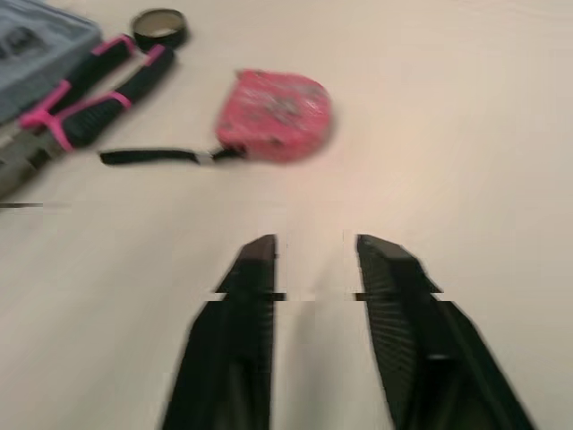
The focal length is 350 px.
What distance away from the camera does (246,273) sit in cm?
7.8

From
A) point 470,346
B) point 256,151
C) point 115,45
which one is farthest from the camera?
point 115,45

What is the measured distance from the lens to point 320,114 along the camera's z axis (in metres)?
0.184

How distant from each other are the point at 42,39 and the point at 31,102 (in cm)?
7.5

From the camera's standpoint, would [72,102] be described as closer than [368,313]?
No

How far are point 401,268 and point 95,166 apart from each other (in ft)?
0.587

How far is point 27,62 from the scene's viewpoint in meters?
0.252

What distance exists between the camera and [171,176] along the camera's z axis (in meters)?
0.184

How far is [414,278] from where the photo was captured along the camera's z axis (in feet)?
0.242

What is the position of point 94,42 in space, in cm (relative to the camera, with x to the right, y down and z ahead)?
(-13.9, -12.7, 25.3)

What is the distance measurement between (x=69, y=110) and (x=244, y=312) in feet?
0.637

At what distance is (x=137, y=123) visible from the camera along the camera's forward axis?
21.3 cm

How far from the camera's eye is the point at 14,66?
0.823 feet

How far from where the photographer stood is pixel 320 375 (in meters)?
0.089

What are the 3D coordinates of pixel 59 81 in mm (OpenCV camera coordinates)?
(-155, -93, 239)

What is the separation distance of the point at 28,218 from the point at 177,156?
79mm

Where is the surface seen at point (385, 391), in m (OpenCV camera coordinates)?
(0.022, 0.038, 0.076)

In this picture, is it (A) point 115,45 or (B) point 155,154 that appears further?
(A) point 115,45

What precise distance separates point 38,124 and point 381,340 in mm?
213

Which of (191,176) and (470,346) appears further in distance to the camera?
(191,176)

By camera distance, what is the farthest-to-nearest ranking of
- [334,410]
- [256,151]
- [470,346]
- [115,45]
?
[115,45] → [256,151] → [334,410] → [470,346]

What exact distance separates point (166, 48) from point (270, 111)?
10.4 centimetres

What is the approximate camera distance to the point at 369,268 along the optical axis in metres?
0.092
